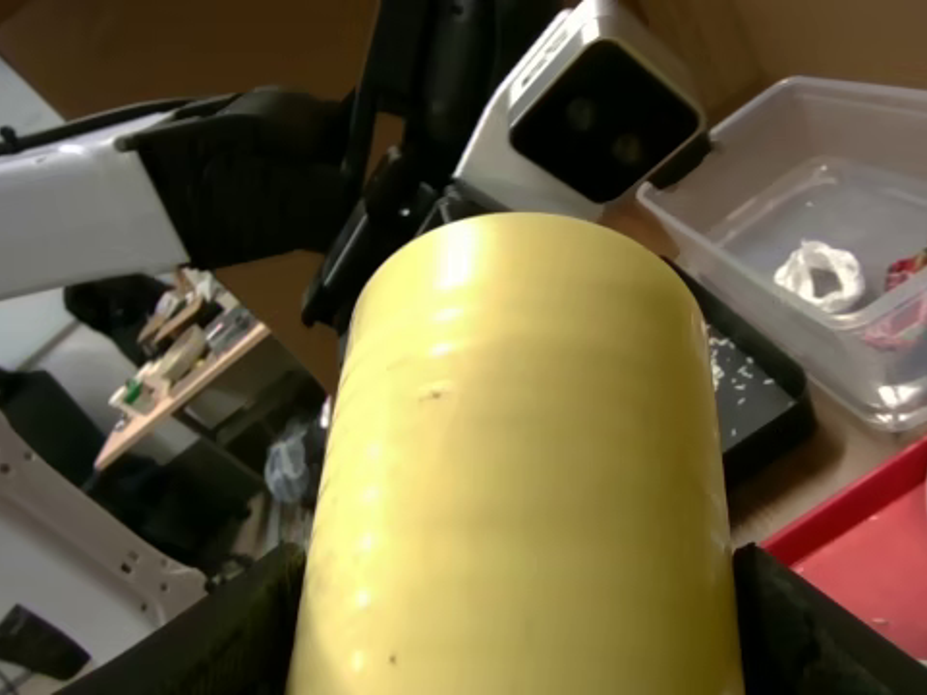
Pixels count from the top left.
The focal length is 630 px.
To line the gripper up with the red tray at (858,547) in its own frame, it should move 19 cm right and 18 cm down.
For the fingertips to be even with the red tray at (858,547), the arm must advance 21 cm.
